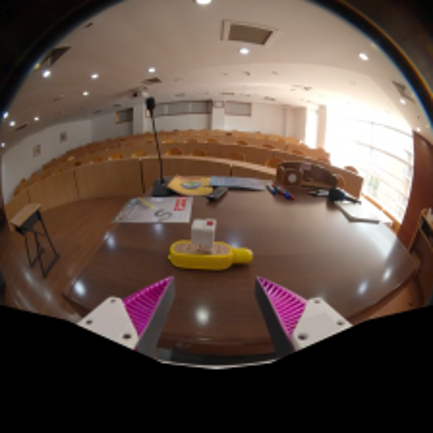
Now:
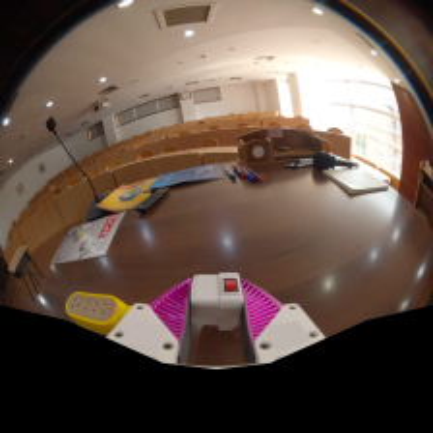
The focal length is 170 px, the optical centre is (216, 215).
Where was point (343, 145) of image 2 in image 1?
[355, 184]
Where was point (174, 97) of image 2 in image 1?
[208, 103]
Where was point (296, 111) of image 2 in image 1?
[319, 142]
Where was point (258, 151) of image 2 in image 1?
[292, 178]
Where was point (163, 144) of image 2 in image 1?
[192, 146]
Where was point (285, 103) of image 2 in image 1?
[310, 133]
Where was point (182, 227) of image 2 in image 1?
[248, 216]
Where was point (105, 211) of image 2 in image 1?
[172, 192]
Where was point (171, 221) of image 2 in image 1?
[238, 211]
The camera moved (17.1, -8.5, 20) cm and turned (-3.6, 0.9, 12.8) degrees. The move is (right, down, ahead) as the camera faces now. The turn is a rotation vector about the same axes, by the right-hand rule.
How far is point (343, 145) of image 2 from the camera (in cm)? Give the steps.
Same point in image 1: (355, 184)
Lens distortion: too large to triangulate
Estimated depth: about 182.4 cm
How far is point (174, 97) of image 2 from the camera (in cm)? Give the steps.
Same point in image 1: (208, 103)
Lens distortion: too large to triangulate
Estimated depth: about 548.9 cm
